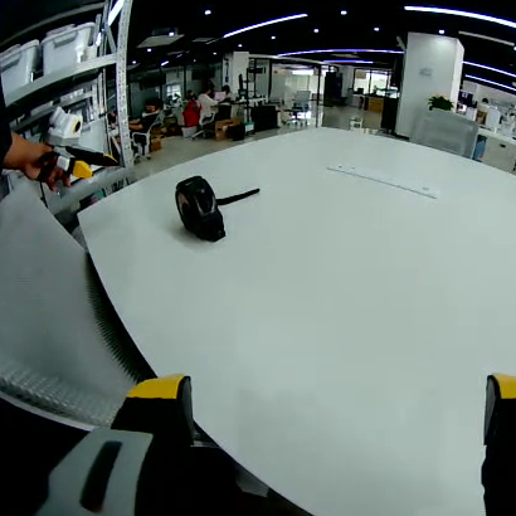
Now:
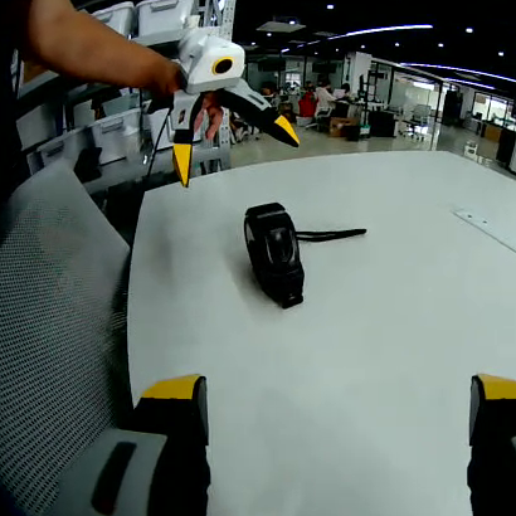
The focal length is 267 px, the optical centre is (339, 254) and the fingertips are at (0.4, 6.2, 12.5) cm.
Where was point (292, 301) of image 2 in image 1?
[219, 235]
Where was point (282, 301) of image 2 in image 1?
[212, 238]
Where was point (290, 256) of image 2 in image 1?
[212, 207]
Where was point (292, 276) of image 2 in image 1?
[216, 218]
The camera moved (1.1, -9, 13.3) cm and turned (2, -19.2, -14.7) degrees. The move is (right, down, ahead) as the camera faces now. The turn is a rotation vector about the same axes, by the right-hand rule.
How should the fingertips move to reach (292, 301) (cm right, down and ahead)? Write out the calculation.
Match in image 1: (219, 235)
Lens distortion: too large to triangulate
Estimated depth ≈ 26.9 cm
Right of the camera ≈ -4.9 cm
Down from the camera ≈ 4.8 cm
From the fingertips = (right, down, depth) - fingertips = (-4.9, 4.8, 26.9) - (0.4, 6.2, 12.5) = (-5.3, -1.4, 14.4) cm
Is that point where the fingertips would close? no
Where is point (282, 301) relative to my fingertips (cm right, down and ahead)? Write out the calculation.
Match in image 1: (212, 238)
Lens distortion: too large to triangulate
Estimated depth ≈ 26.7 cm
Right of the camera ≈ -5.9 cm
Down from the camera ≈ 4.8 cm
From the fingertips = (right, down, depth) - fingertips = (-5.9, 4.8, 26.7) - (0.4, 6.2, 12.5) = (-6.3, -1.4, 14.2) cm
Is that point where the fingertips would close? no
